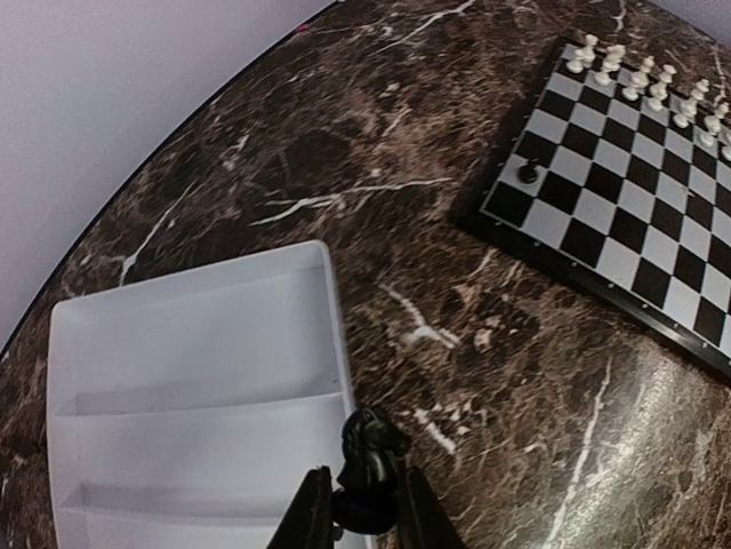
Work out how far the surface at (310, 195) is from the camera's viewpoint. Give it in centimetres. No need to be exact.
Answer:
32 cm
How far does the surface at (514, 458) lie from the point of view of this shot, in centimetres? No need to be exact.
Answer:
23 cm
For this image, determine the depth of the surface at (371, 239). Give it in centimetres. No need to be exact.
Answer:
30 cm
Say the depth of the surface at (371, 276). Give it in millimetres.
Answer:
288 mm
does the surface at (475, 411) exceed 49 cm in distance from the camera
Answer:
Nope
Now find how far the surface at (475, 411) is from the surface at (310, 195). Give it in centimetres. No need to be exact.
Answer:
21 cm
